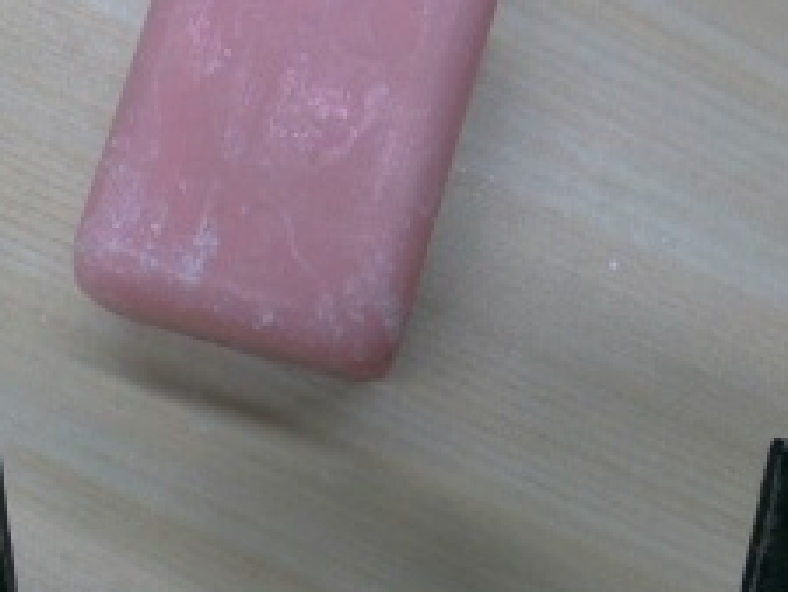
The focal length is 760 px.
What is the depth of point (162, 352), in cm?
14.3
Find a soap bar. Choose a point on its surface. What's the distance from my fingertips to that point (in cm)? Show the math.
Where the fingertips would meet: pixel (370, 457), depth ~ 11.2 cm
Soap bar: pixel (253, 239), depth ~ 11.3 cm
Forward = object depth - fingertip depth = 11.3 - 11.2 = 0.1 cm
Right of the fingertips ~ -1.7 cm
Down from the fingertips ~ -3.2 cm
Total distance = sqrt(forward**2 + right**2 + down**2) = sqrt(0.1**2 + (-1.7)**2 + (-3.2)**2) = 3.6 cm
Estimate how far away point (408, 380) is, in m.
0.143
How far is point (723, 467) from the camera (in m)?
0.142
